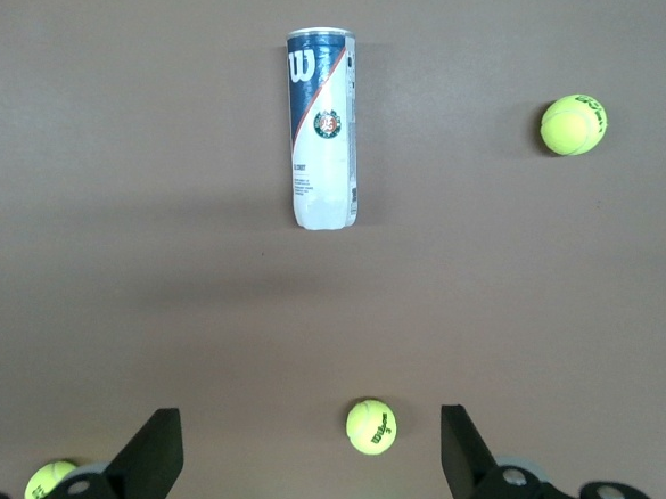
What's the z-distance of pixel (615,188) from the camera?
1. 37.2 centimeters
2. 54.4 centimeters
2.

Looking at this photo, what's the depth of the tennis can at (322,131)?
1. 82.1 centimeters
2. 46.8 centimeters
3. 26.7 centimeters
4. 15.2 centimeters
2.

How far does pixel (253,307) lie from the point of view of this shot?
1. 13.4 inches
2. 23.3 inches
2.

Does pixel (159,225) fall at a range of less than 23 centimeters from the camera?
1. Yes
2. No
2.

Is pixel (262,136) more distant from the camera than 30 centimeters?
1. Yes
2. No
1.

